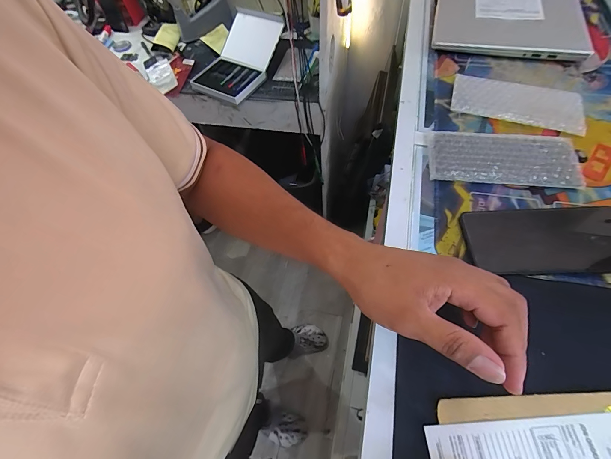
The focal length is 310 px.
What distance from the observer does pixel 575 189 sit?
0.350 meters

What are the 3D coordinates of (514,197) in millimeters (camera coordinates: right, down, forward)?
(247, -38, 361)

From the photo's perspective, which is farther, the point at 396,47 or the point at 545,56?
the point at 396,47

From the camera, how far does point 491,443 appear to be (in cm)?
24.1

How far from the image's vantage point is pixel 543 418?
0.244 metres

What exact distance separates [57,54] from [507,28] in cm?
64.1

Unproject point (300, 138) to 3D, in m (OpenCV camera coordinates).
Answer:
(-0.018, -0.308, 1.033)

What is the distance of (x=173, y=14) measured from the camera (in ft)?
3.527

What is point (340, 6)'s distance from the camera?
75.1 centimetres

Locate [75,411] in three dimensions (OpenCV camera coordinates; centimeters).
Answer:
(-11.7, 9.3, 15.6)

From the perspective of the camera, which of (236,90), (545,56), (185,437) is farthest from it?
(236,90)

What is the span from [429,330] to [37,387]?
223 millimetres

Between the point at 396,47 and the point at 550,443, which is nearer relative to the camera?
the point at 550,443

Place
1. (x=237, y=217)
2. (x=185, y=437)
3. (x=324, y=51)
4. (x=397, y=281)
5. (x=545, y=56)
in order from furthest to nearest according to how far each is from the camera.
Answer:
(x=324, y=51)
(x=545, y=56)
(x=237, y=217)
(x=185, y=437)
(x=397, y=281)

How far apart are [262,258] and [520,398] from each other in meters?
1.335

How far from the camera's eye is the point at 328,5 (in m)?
0.739

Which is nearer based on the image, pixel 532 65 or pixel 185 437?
pixel 185 437

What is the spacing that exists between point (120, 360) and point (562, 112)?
55.6 centimetres

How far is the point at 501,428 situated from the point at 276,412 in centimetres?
113.8

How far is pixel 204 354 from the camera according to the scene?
0.267m

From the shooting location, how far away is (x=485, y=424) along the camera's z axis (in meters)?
0.248

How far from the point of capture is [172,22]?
1085 millimetres

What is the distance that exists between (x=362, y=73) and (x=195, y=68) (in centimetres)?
70.3
